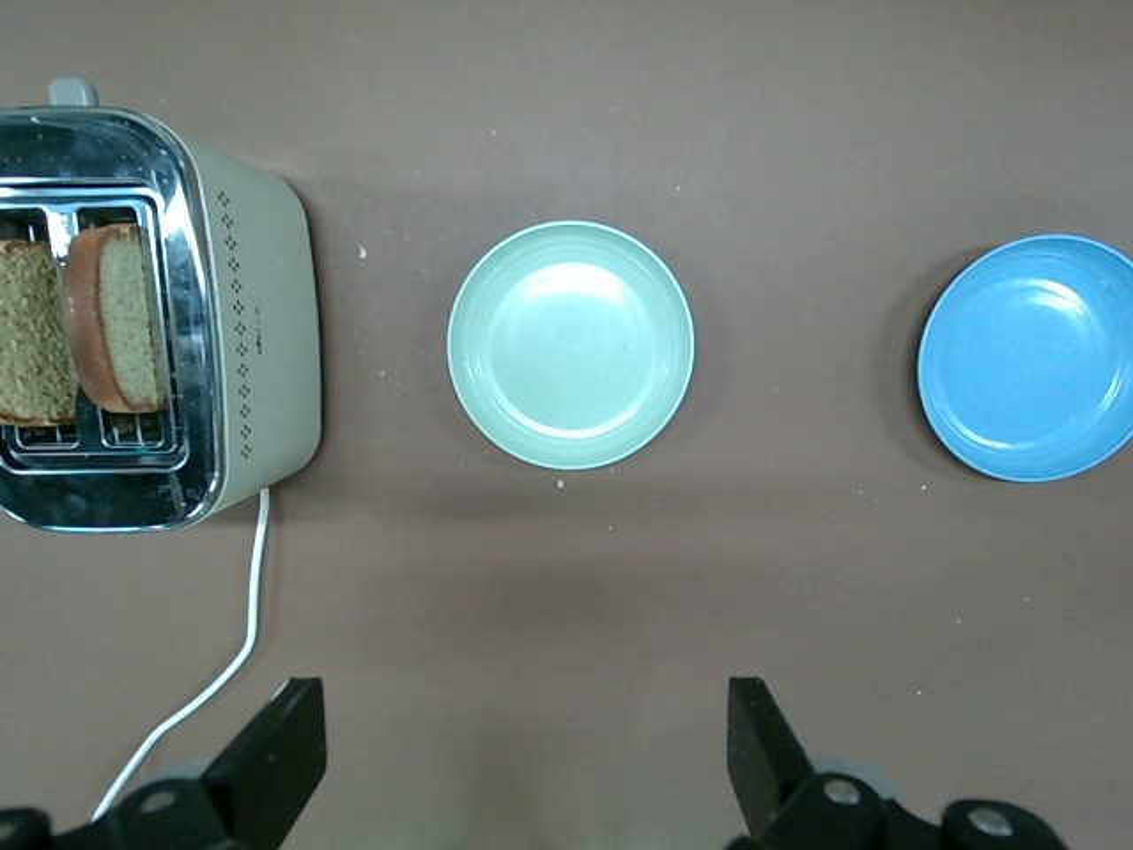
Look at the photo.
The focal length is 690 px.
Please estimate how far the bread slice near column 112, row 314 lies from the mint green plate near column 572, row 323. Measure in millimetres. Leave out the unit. 318
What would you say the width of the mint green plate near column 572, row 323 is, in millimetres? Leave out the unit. 197
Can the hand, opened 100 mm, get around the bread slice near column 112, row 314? yes
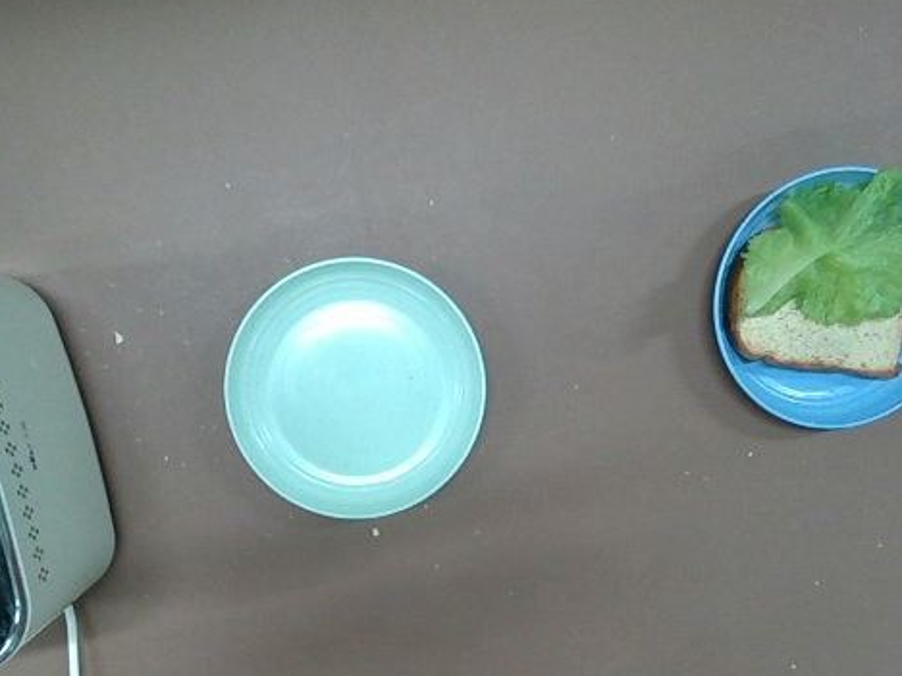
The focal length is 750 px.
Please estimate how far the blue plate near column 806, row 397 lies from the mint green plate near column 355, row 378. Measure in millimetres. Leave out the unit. 358
